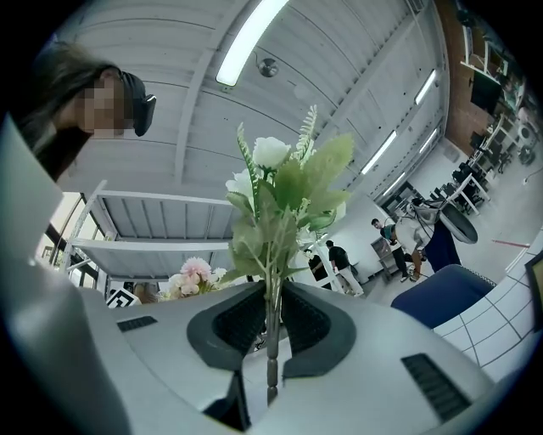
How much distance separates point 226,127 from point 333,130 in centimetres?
166.7

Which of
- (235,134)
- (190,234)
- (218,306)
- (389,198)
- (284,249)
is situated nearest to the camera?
(218,306)

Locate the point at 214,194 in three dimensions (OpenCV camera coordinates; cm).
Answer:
(-109.4, -45.0, 223.3)

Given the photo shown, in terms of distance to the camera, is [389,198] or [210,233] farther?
[389,198]

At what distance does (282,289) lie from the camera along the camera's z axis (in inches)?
3.79

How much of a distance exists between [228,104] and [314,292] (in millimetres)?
1963

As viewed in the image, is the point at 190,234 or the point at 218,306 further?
the point at 190,234

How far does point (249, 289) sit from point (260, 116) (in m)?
2.032

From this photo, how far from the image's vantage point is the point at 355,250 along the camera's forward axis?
417.2 centimetres

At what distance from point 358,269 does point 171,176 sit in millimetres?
5824

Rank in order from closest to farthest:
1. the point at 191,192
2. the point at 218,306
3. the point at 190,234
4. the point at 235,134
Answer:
the point at 218,306
the point at 190,234
the point at 235,134
the point at 191,192

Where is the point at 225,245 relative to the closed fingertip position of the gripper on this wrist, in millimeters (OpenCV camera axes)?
(-316, 133, 717)

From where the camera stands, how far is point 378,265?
11.367 ft

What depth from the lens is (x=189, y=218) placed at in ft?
3.647

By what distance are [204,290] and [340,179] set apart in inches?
147.20

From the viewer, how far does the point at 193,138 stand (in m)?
1.402

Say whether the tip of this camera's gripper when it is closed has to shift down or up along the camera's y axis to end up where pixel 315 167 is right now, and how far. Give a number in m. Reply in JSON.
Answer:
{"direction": "up", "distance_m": 0.096}

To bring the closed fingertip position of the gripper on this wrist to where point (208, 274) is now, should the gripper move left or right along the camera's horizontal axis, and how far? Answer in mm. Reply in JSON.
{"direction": "left", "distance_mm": 138}

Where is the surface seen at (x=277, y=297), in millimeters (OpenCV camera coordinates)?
(4, 66, 96)

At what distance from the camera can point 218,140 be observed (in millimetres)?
1570

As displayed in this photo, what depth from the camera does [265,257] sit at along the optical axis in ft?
0.332

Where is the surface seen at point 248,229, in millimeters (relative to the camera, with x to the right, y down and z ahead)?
(-21, 10, 108)

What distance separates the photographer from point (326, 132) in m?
1.860

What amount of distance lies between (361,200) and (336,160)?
17.092 feet

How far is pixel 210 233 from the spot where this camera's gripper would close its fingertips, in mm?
1477

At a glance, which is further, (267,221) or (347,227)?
(347,227)

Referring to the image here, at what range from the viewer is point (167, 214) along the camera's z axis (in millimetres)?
968
